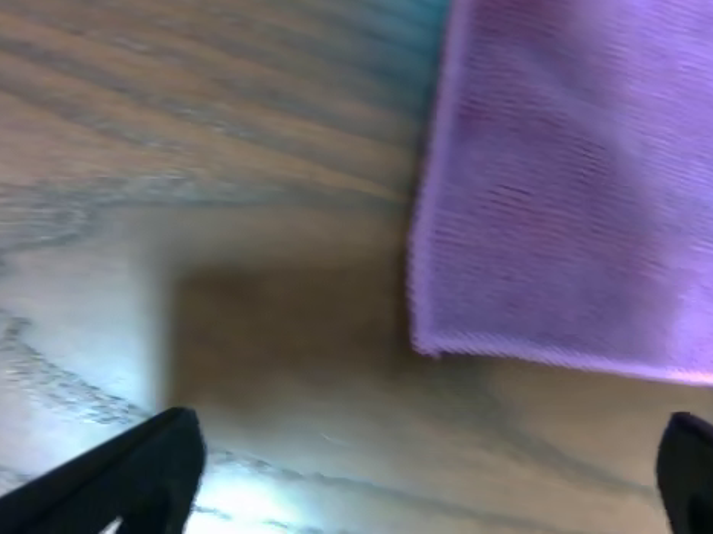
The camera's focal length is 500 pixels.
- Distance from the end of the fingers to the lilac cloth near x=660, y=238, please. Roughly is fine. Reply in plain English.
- Straight-line range from the fingertips to the lilac cloth near x=660, y=238: 9 centimeters.
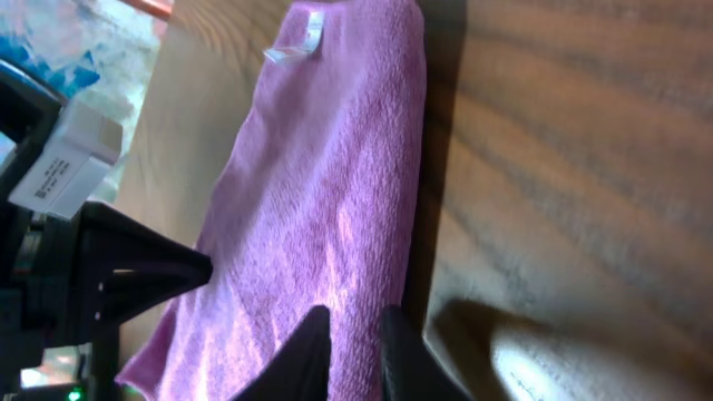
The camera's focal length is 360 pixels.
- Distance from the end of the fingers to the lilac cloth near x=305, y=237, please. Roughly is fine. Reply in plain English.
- Straight-line range from the fingertips to the lilac cloth near x=305, y=237: 5 centimeters.
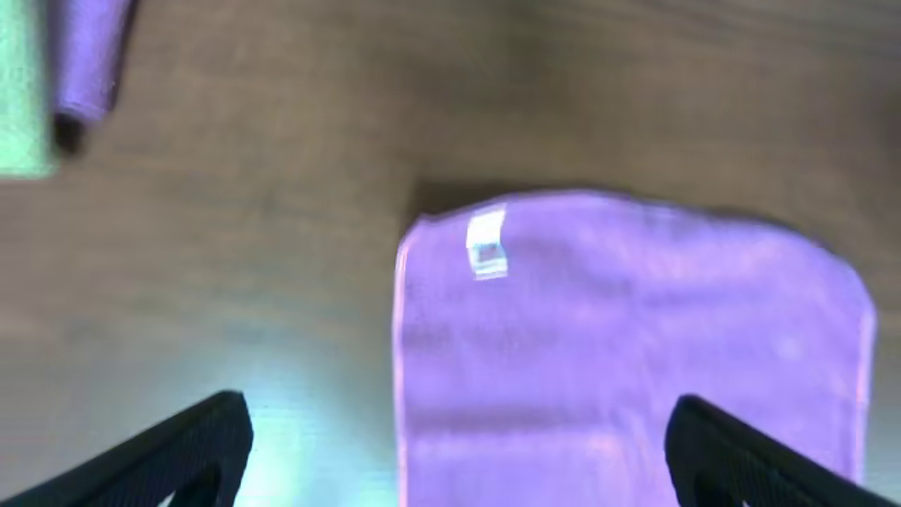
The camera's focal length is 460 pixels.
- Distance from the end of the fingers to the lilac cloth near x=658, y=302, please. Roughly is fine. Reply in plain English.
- Straight-line range from the fingertips to the lilac cloth near x=658, y=302: 22 centimeters.
